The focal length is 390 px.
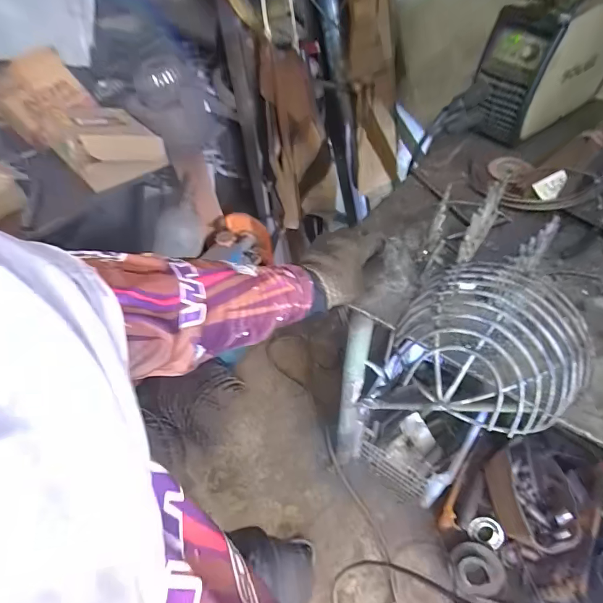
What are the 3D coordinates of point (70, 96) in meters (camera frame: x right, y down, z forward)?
(-0.668, -0.592, 1.191)

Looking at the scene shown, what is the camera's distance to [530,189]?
0.709 m

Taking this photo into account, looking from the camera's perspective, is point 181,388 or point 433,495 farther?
point 181,388

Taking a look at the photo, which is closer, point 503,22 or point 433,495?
point 503,22

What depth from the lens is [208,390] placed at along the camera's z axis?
135.7cm

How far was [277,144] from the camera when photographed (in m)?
1.156

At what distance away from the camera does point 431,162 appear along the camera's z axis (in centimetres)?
82.4

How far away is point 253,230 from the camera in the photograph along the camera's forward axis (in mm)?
1468

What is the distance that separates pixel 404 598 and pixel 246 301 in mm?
1077

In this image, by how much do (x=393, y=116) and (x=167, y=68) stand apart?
0.674 metres

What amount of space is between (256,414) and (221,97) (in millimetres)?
1074

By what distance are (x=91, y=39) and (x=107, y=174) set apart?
473mm

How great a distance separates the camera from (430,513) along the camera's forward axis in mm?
1128

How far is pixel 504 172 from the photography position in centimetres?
78.0

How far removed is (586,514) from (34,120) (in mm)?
1826

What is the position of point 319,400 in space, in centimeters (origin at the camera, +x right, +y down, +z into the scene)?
(7.1, 37.6, 146.4)

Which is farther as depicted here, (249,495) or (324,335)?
(324,335)

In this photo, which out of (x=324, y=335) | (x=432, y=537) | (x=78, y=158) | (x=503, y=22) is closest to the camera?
(x=503, y=22)

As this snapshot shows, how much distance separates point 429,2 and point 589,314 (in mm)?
964

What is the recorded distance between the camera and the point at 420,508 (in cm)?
114.6

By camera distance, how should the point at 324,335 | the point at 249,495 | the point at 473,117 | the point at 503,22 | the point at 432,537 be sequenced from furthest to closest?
the point at 324,335, the point at 249,495, the point at 432,537, the point at 473,117, the point at 503,22

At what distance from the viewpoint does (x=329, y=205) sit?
1.517 meters

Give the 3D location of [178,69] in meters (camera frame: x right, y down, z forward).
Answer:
(-0.335, -0.633, 1.112)
